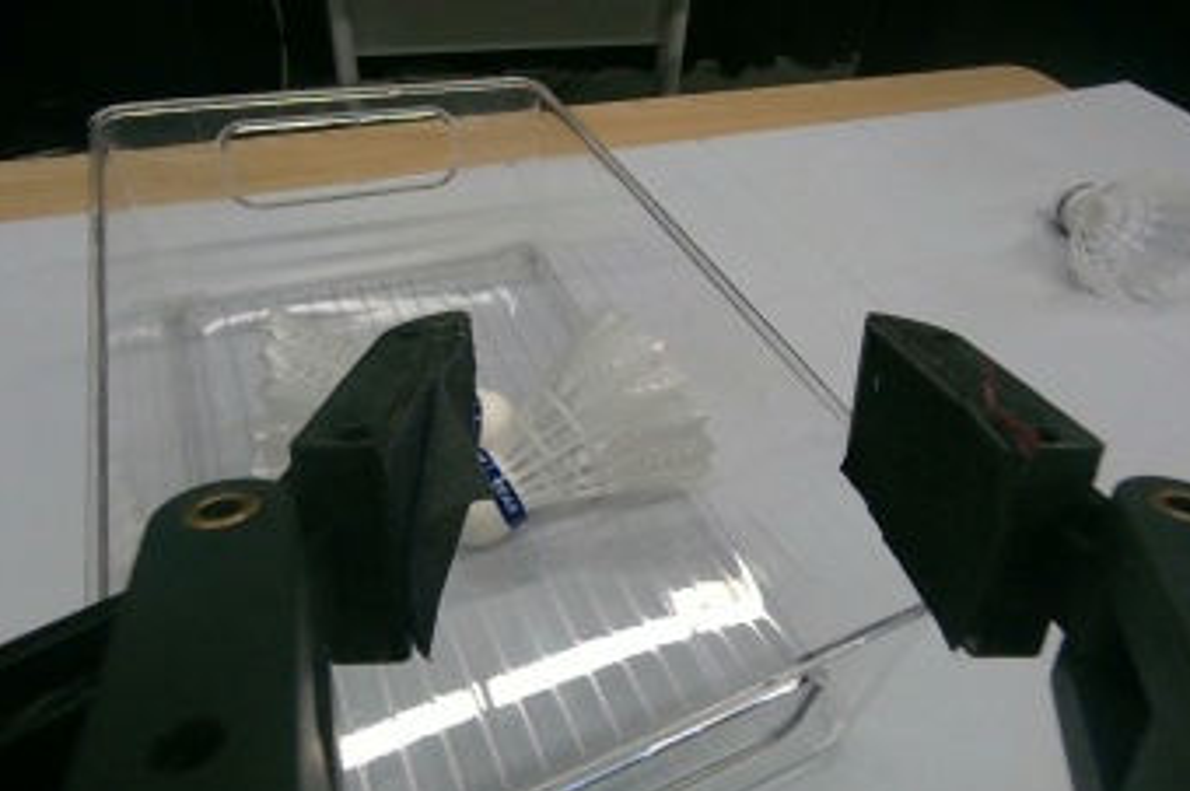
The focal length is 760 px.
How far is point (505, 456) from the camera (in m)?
0.224
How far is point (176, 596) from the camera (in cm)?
6.3
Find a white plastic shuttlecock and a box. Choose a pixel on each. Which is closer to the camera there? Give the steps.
White plastic shuttlecock: pixel (1135, 222), depth ≈ 37.9 cm
Box: pixel (673, 631), depth ≈ 22.4 cm
Comparison: 22.4 < 37.9
Closer: box
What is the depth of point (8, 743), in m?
0.060
